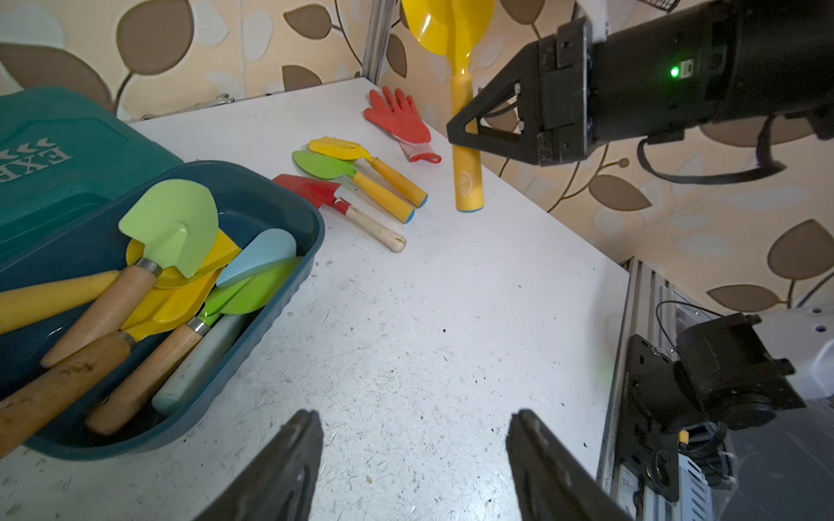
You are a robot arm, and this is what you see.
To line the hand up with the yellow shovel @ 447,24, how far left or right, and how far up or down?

Right by 0.9 in, then up by 5.4 in.

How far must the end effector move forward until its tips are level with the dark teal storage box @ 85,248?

Around 6.0 in.

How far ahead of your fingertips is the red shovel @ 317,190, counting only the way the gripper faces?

Around 13.0 in.

